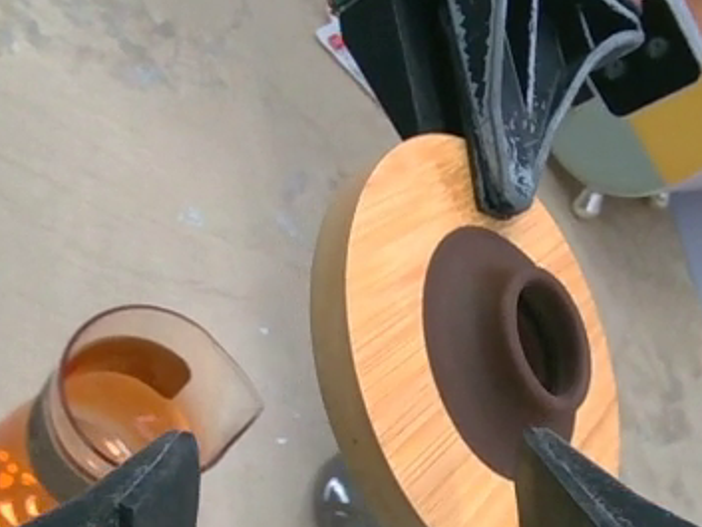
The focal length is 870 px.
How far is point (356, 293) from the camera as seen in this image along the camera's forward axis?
18.9 centimetres

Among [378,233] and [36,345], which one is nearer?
[378,233]

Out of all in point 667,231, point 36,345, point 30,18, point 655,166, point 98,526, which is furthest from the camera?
point 667,231

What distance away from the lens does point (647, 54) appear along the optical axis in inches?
13.73

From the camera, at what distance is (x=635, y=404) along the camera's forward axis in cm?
69.1

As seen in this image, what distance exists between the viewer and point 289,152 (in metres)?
0.621

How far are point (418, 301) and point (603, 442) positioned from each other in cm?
8.5

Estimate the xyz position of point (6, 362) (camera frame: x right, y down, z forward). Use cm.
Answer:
(-17.2, 5.0, 43.2)

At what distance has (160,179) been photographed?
0.546 meters

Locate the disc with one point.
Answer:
[440,362]

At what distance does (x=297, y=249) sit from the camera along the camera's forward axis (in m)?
0.577

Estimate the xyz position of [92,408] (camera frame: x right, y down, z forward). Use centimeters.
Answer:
(-10.5, 5.9, 34.8)

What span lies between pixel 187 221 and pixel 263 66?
0.549 feet

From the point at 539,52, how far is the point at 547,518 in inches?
7.46

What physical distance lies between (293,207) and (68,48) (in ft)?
0.567

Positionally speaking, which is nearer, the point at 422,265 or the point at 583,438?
the point at 422,265

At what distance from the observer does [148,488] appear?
11.1cm

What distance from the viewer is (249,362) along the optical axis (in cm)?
51.0
